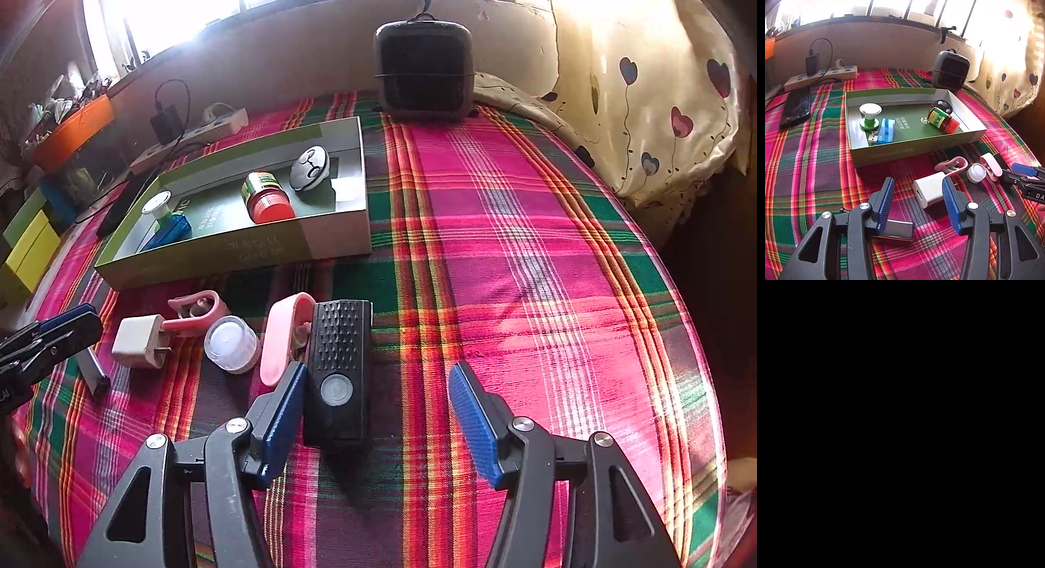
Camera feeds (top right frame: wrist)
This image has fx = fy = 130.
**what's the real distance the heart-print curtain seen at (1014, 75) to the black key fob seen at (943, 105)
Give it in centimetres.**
53.7

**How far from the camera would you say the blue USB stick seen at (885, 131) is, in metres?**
0.190

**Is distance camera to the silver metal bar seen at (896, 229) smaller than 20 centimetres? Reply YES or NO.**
YES

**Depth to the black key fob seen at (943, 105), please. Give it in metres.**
0.267

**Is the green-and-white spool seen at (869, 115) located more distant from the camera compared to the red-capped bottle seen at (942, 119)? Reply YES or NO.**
NO

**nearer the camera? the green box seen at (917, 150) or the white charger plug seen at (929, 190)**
white charger plug

